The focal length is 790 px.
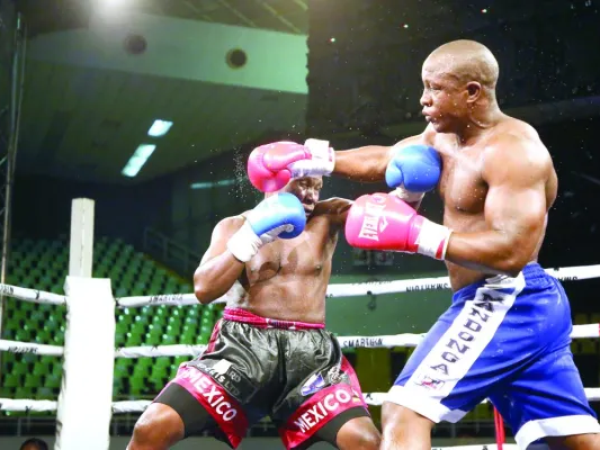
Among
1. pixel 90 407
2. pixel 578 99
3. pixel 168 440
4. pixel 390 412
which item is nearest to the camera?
pixel 390 412

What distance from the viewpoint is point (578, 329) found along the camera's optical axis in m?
2.47

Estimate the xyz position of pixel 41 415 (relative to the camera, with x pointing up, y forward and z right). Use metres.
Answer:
(-1.67, 6.97, -2.27)

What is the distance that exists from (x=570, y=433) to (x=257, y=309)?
2.98 feet

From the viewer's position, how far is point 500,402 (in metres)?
1.88

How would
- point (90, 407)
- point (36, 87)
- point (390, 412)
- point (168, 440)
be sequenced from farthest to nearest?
point (36, 87)
point (90, 407)
point (168, 440)
point (390, 412)

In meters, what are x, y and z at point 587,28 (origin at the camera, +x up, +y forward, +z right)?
(1.91, 7.71, 2.80)

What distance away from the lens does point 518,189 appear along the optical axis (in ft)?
5.56

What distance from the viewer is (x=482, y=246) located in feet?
5.47

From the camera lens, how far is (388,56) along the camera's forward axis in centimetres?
829

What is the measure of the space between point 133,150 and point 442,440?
22.5 ft

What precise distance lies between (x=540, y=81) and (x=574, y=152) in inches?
40.2

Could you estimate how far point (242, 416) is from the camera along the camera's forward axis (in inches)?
86.2

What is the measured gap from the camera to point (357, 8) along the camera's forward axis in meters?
8.46

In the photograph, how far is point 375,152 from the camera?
6.99 feet

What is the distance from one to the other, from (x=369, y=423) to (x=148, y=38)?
8421 mm

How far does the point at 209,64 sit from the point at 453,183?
850 centimetres

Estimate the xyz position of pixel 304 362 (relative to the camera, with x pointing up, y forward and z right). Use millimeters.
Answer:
(-381, 2193, 12)

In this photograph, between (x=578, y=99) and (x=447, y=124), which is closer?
(x=447, y=124)

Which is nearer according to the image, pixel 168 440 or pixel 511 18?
pixel 168 440

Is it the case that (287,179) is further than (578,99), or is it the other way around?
(578,99)

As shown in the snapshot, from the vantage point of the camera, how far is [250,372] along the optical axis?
216 cm

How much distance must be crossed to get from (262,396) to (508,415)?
67 cm
